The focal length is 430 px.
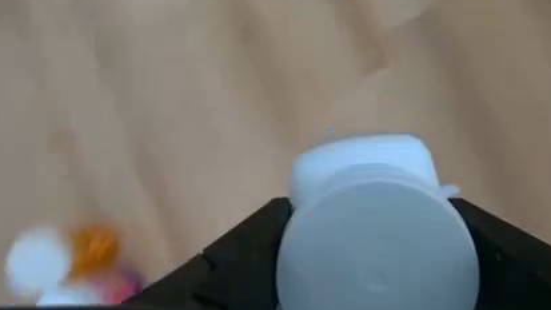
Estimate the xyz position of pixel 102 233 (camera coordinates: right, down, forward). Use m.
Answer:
(-0.140, 0.064, 0.378)

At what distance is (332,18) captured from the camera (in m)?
0.343

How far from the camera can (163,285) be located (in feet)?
0.219

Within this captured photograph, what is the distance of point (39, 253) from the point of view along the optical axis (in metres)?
0.325

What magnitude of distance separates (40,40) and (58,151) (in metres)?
0.100

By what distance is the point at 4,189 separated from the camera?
41.4cm

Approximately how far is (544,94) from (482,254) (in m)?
0.281

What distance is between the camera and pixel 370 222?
3.18 inches

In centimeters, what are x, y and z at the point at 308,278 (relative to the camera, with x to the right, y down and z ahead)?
(0.7, 2.3, 8.3)

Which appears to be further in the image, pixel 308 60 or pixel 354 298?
pixel 308 60

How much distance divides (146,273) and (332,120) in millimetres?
200

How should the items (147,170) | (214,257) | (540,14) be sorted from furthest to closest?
(147,170) > (540,14) > (214,257)

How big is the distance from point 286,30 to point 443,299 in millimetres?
302

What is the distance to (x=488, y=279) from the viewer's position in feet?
0.262

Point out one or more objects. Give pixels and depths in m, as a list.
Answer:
- white bottle (367, 251): 0.081 m

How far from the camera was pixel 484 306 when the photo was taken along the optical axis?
0.082 m

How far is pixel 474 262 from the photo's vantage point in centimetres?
8.1

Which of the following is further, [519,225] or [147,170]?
[147,170]
